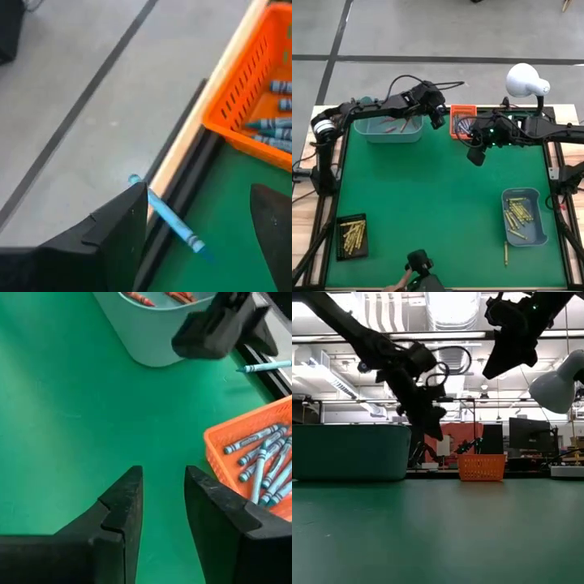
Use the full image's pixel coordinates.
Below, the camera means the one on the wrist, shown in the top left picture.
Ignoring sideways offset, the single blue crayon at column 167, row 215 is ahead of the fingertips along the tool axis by 7.0 cm.
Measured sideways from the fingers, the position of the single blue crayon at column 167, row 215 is 1.7 cm left.
